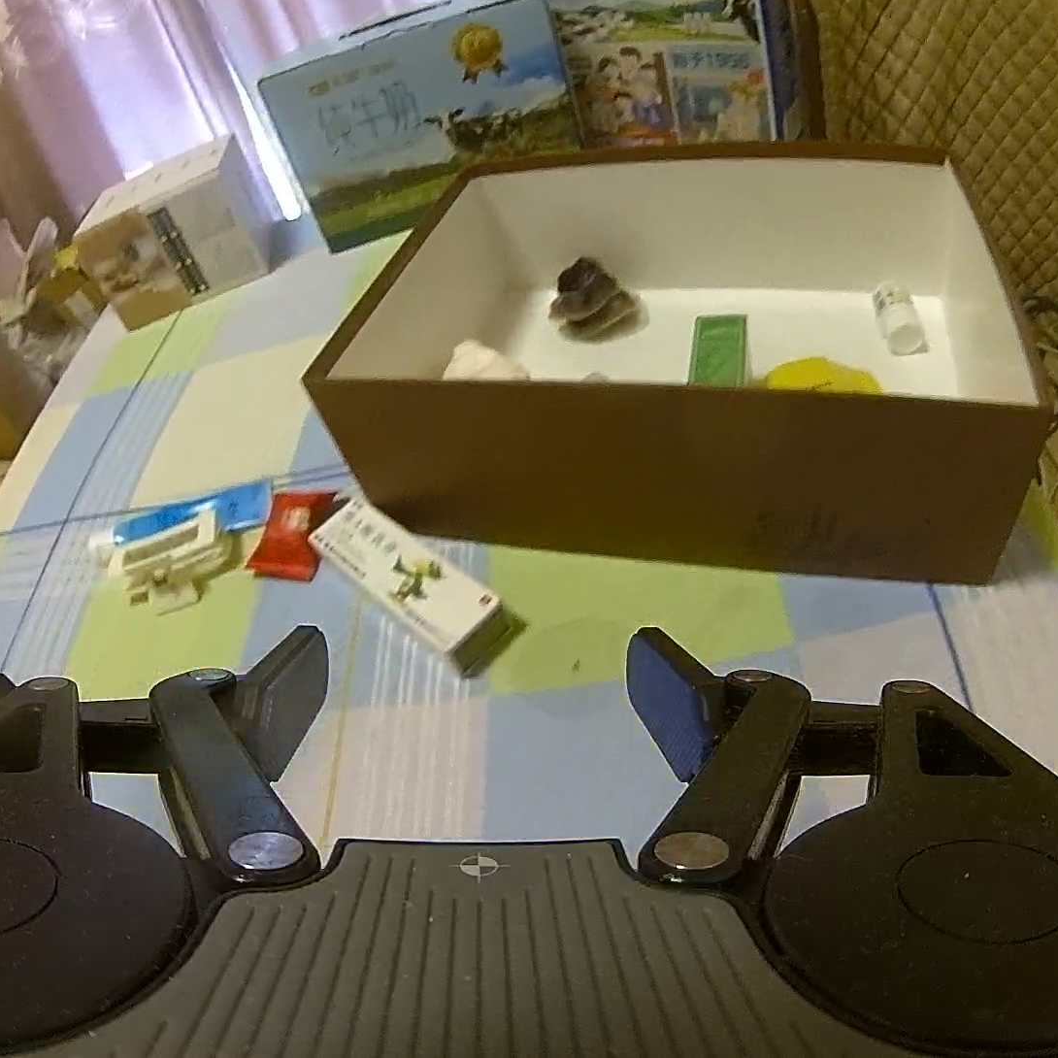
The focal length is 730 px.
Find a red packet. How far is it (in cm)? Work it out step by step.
Position in the image: (287, 556)
Edges: (278, 578), (301, 492)
Span in pixels = √((301 - 278)² + (578 - 492)²) = 89 px
True span ≈ 5.6 cm
Distance from the camera = focal length × true span / span in pixels = 730 × 5.6 / 89 = 45.9 cm
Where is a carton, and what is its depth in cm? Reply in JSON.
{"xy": [380, 114], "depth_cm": 61.6}
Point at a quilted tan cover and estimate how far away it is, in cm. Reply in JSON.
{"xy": [951, 48], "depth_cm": 57.1}
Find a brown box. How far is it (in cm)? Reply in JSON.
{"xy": [908, 481], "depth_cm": 26.1}
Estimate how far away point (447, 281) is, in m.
0.48
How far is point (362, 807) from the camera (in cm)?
31.2
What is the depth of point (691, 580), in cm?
34.9
